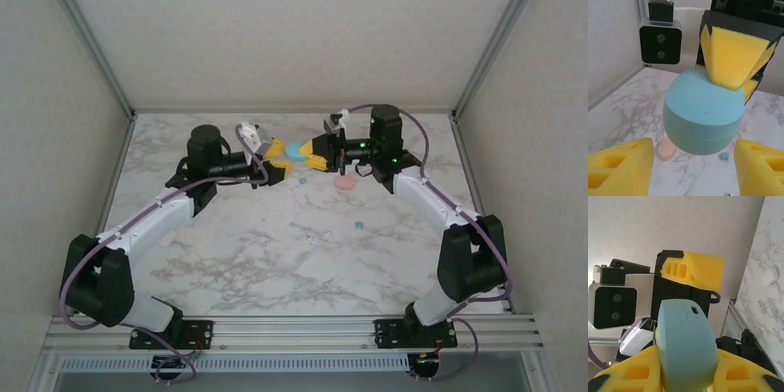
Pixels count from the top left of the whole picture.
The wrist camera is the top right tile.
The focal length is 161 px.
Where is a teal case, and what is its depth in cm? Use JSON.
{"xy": [703, 118], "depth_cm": 6.5}
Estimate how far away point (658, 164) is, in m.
0.386
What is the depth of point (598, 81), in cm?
58.2
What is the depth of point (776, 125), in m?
0.510
